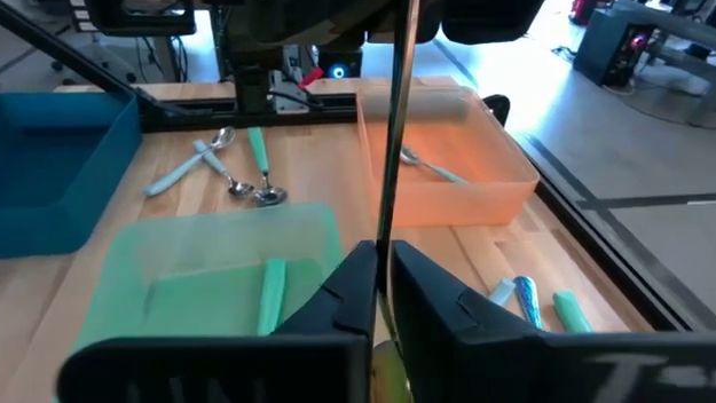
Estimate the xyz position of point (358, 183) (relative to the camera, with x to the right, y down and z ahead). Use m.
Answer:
(0.000, -0.023, 0.487)

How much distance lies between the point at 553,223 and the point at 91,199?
0.516 meters

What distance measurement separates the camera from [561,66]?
128.36 inches

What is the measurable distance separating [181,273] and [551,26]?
4.695 m

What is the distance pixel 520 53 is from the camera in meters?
3.508

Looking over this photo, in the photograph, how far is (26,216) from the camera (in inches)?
13.04

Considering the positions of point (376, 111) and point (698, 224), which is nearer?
point (376, 111)

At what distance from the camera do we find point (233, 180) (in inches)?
18.58

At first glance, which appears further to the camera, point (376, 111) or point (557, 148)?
point (557, 148)

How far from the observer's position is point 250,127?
58.2cm

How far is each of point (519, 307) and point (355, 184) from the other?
0.239 m

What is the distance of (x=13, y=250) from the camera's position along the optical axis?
0.355 m

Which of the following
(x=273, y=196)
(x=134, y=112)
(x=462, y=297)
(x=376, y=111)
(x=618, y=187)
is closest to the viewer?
(x=462, y=297)

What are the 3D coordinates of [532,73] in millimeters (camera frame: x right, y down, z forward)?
(1460, -1072, 3115)

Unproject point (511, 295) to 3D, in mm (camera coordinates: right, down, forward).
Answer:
(148, 91, 361)

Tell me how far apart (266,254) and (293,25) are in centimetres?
28.5

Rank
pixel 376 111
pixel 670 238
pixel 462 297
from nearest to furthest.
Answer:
pixel 462 297, pixel 376 111, pixel 670 238

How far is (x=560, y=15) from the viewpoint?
426.3cm

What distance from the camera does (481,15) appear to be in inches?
6.71

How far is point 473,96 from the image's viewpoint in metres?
0.577

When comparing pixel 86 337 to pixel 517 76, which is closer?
pixel 86 337

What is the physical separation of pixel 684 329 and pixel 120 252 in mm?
481

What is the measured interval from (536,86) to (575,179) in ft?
4.101
